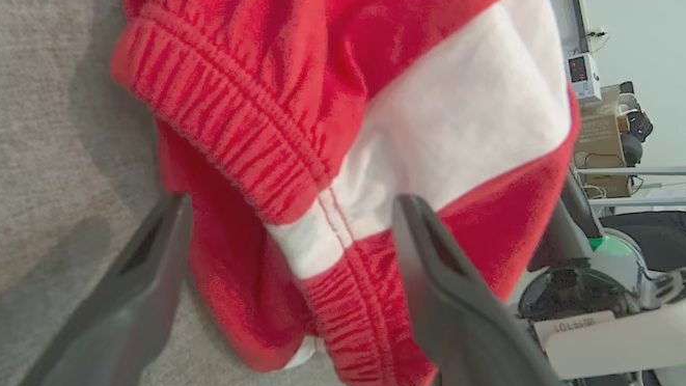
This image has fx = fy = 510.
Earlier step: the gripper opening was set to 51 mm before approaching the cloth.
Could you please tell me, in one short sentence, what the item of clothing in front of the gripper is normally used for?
It is normally worn on the body as clothing.
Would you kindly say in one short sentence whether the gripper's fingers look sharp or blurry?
The gripper's fingers look rather blurry.
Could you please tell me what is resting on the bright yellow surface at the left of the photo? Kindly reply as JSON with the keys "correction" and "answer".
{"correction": "The surface at the left is grey, not bright yellow.", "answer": "A piece of fabric clothing is resting on it."}
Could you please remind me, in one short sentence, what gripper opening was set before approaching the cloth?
The gripper opening was set to 51 mm.
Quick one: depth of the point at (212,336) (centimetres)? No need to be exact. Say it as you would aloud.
Fifteen centimetres
